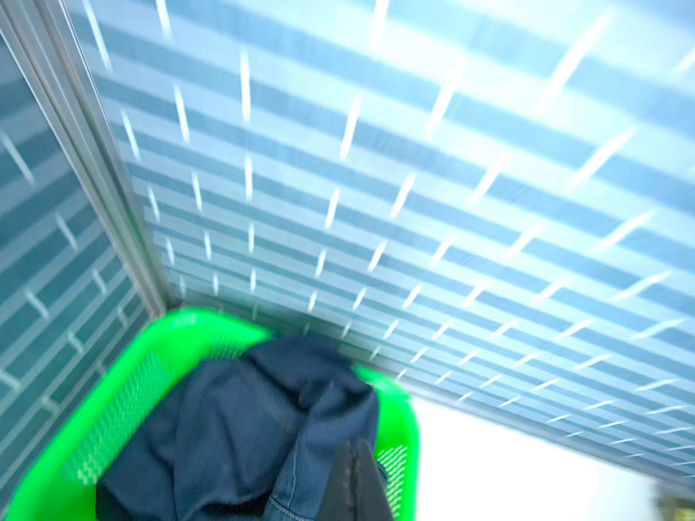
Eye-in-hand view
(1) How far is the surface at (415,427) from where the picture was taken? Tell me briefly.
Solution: About 37.9cm from the camera.
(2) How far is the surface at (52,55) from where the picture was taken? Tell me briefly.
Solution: About 27.2cm from the camera.
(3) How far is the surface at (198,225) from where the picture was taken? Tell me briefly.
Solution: About 38.6cm from the camera.
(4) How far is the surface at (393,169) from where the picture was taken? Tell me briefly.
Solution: About 27.1cm from the camera.
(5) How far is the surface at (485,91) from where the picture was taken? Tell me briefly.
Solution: About 21.3cm from the camera.
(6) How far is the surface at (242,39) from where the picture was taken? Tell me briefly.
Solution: About 23.4cm from the camera.
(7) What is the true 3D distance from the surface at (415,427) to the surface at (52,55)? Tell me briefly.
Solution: Around 52.6cm.
